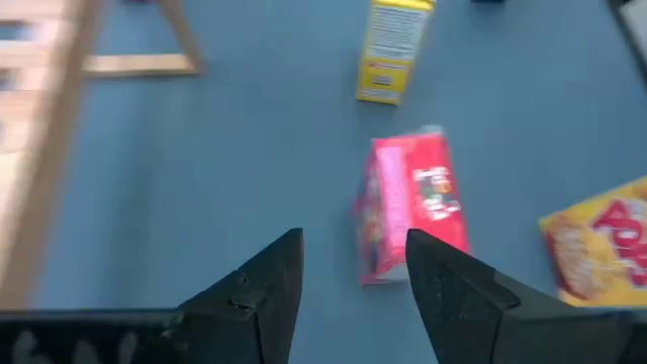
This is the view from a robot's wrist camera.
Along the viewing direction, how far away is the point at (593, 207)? Approx. 231 millimetres.
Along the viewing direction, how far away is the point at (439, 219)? Approx. 164 millimetres.
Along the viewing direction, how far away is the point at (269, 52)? Approx. 348 millimetres.
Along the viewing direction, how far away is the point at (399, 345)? Approx. 250 millimetres.
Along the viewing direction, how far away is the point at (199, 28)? Approx. 356 millimetres.
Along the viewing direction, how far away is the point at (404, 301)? Approx. 261 millimetres.
